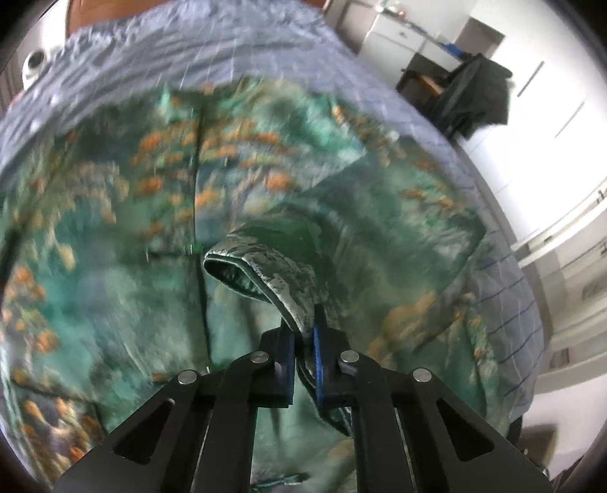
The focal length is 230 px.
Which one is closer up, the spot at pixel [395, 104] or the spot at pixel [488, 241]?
The spot at pixel [488, 241]
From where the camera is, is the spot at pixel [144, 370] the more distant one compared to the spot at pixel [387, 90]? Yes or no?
No
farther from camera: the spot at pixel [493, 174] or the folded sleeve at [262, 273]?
The spot at pixel [493, 174]
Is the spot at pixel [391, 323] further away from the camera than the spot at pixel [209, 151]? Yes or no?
No
